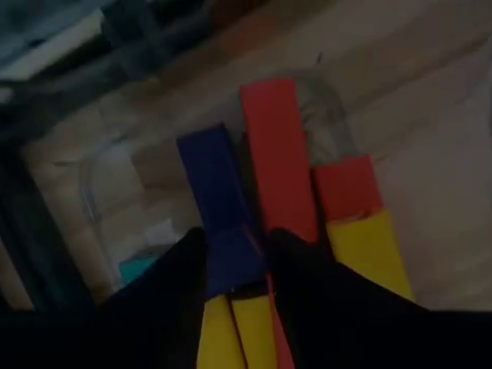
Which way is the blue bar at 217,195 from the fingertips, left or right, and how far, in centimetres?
left 0.7 cm
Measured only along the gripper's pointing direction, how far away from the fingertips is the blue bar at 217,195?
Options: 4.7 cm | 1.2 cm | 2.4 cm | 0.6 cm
4.7 cm
